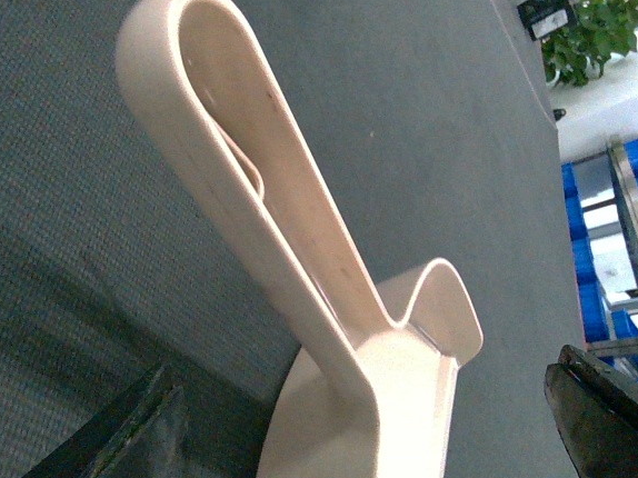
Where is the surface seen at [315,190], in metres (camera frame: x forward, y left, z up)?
(0.120, 0.001, 0.013)

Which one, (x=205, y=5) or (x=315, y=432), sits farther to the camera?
(x=315, y=432)

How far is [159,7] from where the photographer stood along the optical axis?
0.079 meters

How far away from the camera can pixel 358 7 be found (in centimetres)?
40.9

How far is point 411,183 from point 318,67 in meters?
0.134

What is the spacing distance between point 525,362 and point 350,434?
44.4 centimetres

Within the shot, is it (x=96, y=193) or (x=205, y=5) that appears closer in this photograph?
(x=205, y=5)

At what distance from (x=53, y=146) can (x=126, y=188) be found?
2.8 cm

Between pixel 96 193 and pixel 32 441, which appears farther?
pixel 96 193

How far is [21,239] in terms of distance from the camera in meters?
0.142

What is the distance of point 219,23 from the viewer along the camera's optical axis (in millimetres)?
87

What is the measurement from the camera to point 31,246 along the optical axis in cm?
14.3

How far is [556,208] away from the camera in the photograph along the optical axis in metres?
0.944

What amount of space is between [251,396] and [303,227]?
0.096 meters

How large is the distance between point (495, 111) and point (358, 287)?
0.697 metres

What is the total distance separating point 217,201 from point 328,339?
0.180ft

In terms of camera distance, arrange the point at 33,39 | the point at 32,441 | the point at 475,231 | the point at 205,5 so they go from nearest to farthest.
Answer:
the point at 205,5 → the point at 32,441 → the point at 33,39 → the point at 475,231

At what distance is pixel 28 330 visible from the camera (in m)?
0.136

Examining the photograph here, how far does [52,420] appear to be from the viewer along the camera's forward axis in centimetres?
13.4

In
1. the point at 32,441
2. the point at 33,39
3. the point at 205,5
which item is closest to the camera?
the point at 205,5

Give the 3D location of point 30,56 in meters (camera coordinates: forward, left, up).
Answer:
(0.161, 0.102, 0.065)

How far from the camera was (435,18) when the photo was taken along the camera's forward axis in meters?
0.610

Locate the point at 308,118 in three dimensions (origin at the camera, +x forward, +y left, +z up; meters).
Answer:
(0.290, 0.007, 0.077)
